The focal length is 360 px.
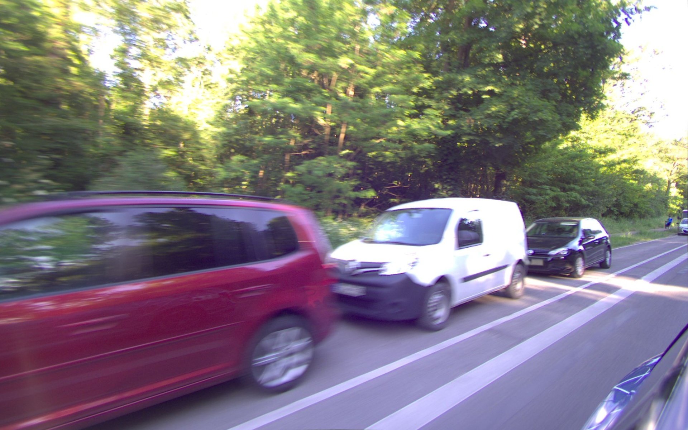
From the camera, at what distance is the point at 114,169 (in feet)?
32.1

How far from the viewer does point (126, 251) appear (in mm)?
2327

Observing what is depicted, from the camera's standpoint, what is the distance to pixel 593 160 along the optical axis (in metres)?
27.4

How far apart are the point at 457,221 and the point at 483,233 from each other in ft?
2.97

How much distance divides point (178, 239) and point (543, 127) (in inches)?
554

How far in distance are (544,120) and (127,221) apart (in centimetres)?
1489

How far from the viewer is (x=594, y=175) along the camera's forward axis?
2854cm

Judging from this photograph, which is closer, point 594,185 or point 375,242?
point 375,242

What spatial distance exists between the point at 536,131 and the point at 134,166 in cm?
1374

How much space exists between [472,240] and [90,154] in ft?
40.9

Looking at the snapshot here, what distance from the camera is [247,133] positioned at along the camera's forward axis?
22474 millimetres

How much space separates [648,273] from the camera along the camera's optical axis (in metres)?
9.09

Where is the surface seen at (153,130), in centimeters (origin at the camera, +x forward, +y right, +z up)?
(1516, -794, 329)

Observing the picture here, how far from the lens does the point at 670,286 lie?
292 inches

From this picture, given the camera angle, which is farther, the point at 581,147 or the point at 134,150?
the point at 581,147

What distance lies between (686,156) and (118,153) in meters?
90.9

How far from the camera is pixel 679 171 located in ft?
227

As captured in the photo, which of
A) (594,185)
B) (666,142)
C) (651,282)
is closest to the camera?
(651,282)

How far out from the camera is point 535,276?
871 cm

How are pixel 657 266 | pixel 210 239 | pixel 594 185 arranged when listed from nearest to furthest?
pixel 210 239, pixel 657 266, pixel 594 185

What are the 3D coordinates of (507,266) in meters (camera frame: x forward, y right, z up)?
(6.10, 2.88, -0.92)

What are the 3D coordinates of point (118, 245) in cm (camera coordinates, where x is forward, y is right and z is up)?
(229, -142, -22)

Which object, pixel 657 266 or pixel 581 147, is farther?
pixel 581 147
